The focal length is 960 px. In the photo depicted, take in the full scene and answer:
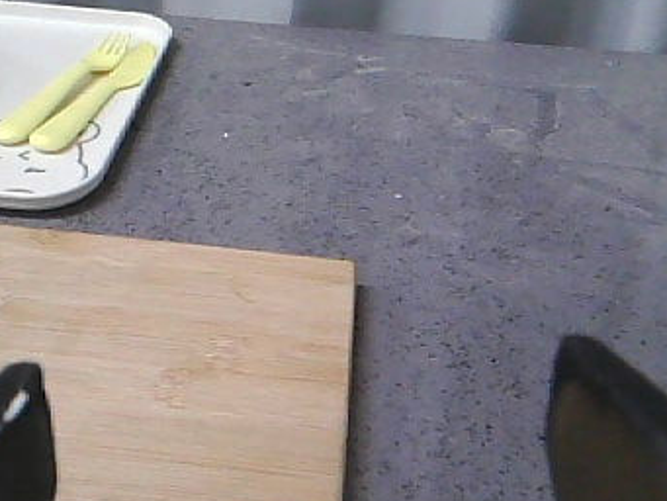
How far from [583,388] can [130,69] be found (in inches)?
22.38

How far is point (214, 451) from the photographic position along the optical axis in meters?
0.35

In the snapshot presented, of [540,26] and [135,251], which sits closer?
[135,251]

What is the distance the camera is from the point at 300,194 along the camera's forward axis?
1.748 feet

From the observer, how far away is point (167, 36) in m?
0.68

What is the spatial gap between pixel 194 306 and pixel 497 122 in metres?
0.29

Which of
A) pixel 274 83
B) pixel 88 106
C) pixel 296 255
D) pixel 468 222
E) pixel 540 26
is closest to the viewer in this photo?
pixel 296 255

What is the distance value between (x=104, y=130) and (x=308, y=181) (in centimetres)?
12.7

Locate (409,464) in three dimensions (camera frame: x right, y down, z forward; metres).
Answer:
(0.028, 0.080, 0.375)

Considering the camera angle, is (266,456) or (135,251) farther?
(135,251)

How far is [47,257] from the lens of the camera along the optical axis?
43.5cm

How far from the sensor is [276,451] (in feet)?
1.16

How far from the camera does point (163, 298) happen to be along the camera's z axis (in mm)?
417

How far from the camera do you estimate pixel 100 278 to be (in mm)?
425

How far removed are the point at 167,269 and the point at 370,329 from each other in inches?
3.77

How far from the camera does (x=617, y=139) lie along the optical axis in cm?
61.9

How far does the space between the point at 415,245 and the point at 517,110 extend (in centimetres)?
19.0

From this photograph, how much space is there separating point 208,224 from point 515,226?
16.5 cm

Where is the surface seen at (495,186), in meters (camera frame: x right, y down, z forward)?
(0.093, -0.037, 0.557)

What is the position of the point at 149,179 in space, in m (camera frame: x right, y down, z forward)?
(-0.103, -0.040, 0.533)

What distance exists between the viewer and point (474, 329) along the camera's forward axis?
44.6cm

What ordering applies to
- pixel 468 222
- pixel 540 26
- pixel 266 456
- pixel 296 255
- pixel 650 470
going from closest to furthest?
pixel 650 470 → pixel 266 456 → pixel 296 255 → pixel 468 222 → pixel 540 26

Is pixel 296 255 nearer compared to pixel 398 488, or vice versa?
pixel 398 488
